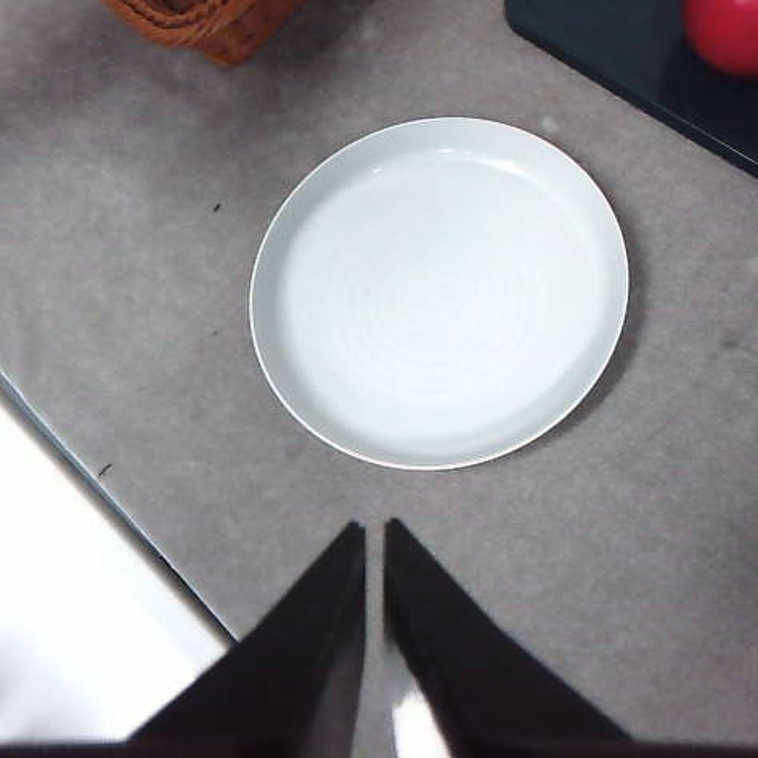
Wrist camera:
- width of the white plate in scene (cm): 18.6
- depth to the tomato (cm): 32.1
